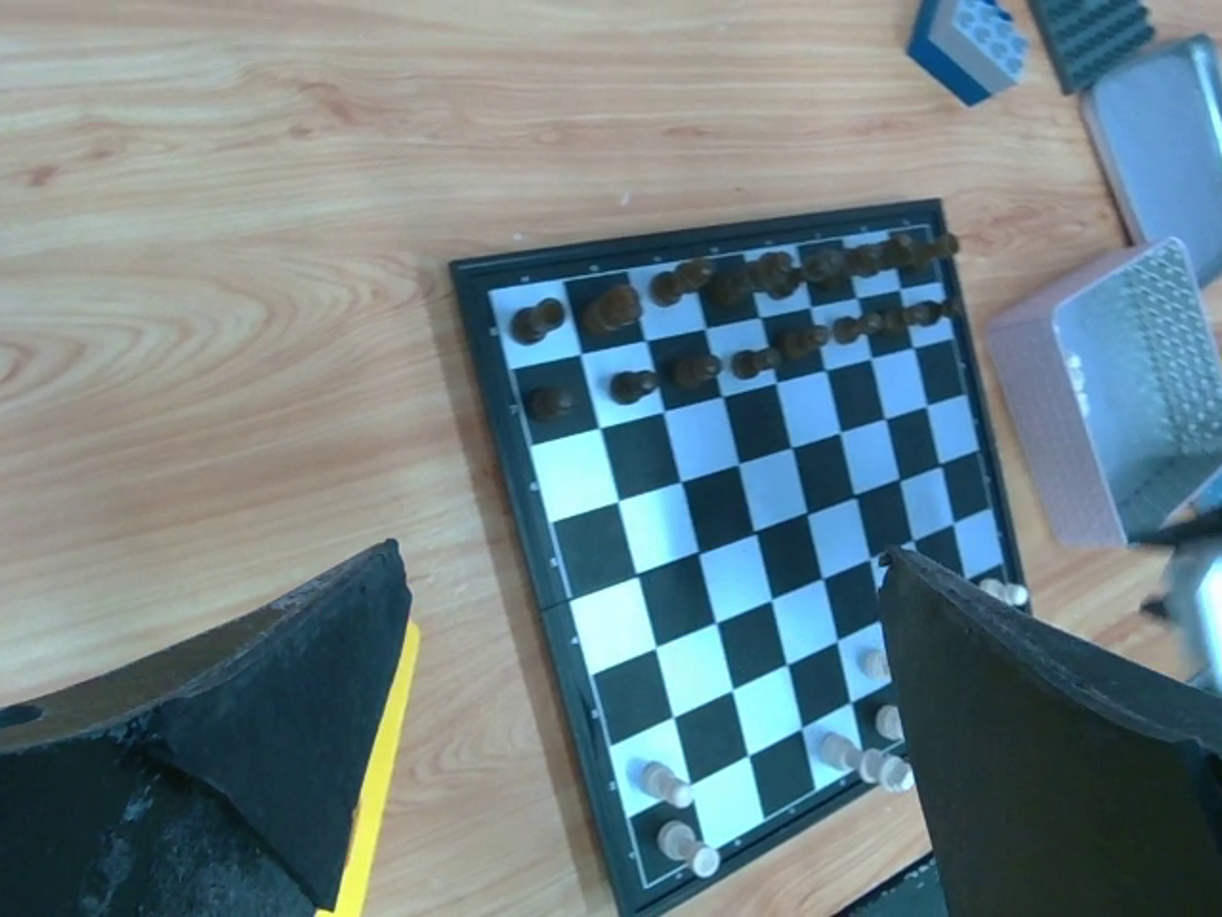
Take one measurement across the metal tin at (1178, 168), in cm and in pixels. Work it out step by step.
Actual size ≈ 19.3 cm
Edge pixels: (1140, 55), (1215, 278)
Size in pixels = √((1215 - 1140)² + (278 - 55)²) = 235 px
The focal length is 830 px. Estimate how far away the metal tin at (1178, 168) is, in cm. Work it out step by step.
Distance = focal length · actual size / size in pixels = 830 · 19.3 / 235 = 68.2 cm
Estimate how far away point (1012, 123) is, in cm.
57.9
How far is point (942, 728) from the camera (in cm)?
11.8
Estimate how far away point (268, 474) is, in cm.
33.7
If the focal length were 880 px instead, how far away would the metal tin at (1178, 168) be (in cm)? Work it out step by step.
Distance = focal length · actual size / size in pixels = 880 · 19.3 / 235 = 72.3 cm
